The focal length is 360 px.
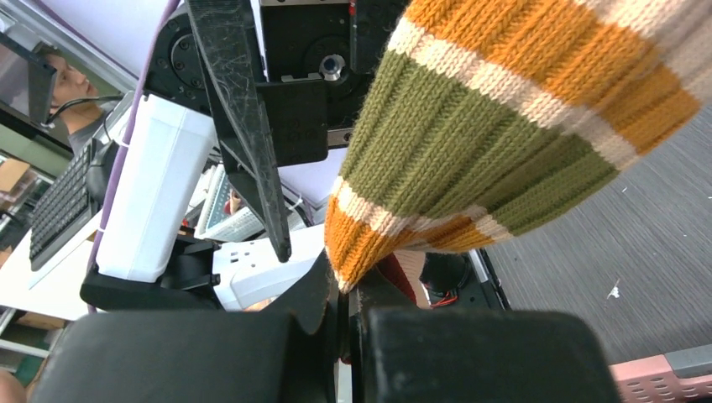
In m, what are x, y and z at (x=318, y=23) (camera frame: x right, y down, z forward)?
(-0.016, -0.090, 0.177)

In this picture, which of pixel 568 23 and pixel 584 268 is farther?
pixel 584 268

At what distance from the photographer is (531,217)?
9.6 cm

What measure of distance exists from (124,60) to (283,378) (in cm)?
68.9

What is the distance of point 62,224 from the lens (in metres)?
0.620

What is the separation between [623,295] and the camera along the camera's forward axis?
352mm

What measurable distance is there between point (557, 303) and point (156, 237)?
0.405 metres

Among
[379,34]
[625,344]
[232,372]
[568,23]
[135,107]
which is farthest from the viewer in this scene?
[625,344]

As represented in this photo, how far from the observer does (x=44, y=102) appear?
1.636 ft

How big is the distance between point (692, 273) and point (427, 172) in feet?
1.276

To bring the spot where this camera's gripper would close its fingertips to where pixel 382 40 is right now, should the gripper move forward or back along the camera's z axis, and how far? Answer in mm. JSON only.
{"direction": "forward", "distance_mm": 38}

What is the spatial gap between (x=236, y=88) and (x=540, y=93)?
0.400 ft

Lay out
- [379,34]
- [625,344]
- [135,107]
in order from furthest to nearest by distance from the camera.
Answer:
1. [625,344]
2. [135,107]
3. [379,34]

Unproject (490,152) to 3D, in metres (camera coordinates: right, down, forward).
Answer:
(0.030, -0.012, 0.078)

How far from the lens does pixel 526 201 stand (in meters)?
0.092

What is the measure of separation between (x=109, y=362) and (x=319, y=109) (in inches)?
7.02

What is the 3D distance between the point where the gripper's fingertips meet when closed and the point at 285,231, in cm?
2.5

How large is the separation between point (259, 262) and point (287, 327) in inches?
13.82

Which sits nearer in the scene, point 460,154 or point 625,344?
point 460,154

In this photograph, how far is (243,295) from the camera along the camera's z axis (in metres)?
0.373

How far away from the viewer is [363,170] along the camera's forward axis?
85mm

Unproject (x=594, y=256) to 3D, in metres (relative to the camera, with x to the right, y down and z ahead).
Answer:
(0.261, 0.054, 0.387)

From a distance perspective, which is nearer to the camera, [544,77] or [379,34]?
[544,77]

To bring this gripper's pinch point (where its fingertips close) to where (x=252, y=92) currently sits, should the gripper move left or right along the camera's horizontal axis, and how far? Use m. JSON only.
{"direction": "left", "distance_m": 0.039}

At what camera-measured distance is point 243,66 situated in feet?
0.506

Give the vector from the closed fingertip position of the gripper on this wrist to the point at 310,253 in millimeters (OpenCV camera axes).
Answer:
(-40, 31, 227)

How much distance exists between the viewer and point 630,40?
0.064m
